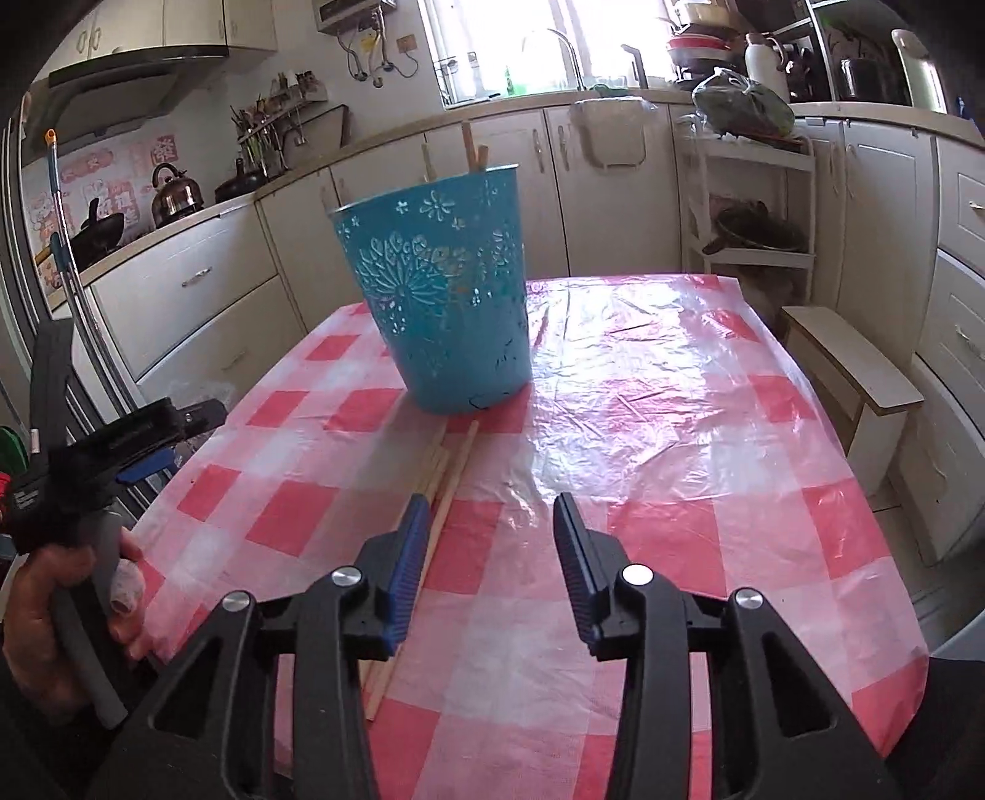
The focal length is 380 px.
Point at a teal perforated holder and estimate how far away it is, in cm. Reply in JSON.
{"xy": [441, 295], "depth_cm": 21.0}
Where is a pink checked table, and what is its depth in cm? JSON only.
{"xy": [677, 431], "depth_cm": 21.0}
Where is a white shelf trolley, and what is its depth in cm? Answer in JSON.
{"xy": [764, 258], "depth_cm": 72.7}
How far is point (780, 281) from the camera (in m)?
0.81
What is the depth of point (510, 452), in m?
0.23
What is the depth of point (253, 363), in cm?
119.8
